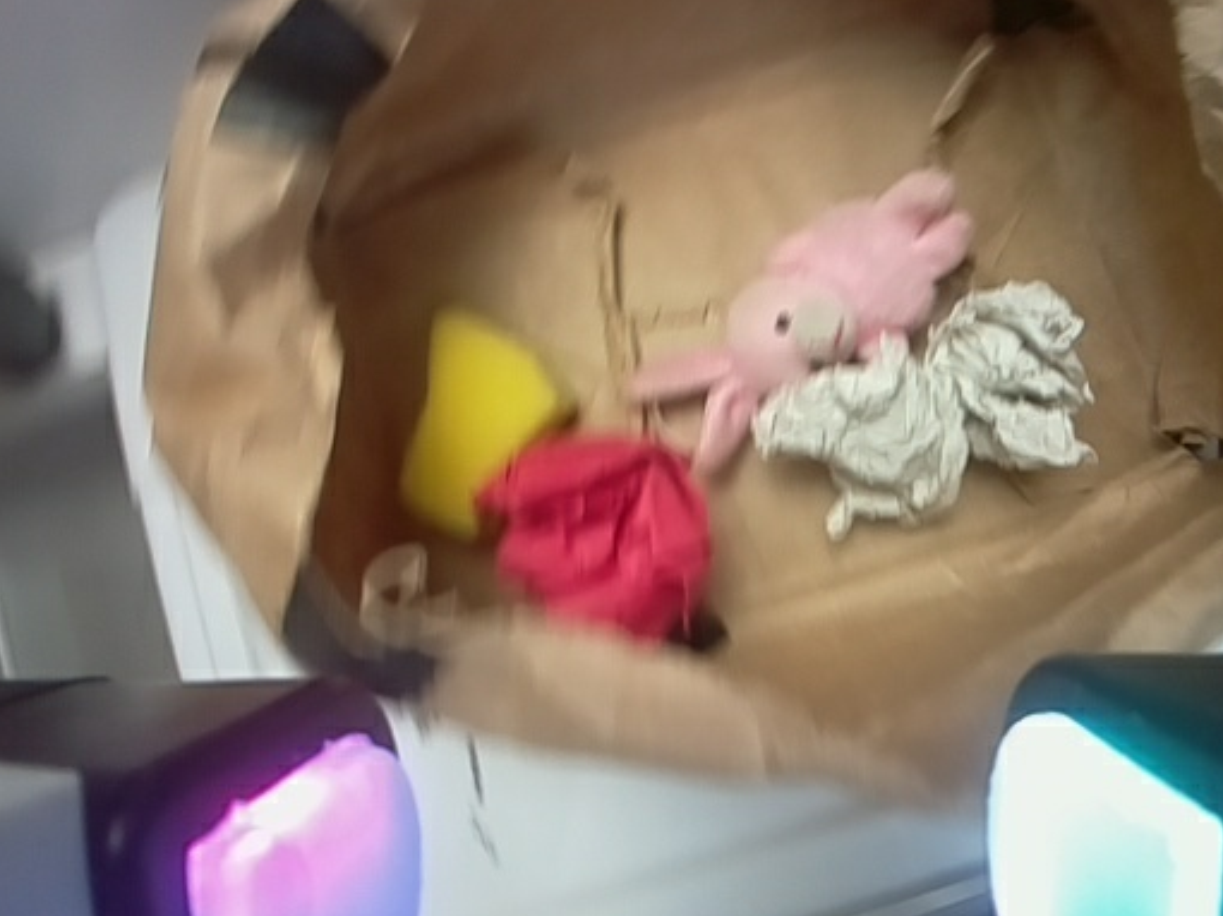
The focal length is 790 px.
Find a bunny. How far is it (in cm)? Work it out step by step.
Pixel: (850, 281)
Edges: (694, 394), (952, 211)
Size in the image = √((952 − 694)² + (394 − 211)²) = 316 px
True size ≈ 9.2 cm
Depth = focal length × true size ÷ size in the image = 790 × 9.2 ÷ 316 = 23.0 cm
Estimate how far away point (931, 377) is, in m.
0.219
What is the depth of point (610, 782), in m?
0.249
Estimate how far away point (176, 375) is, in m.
0.161
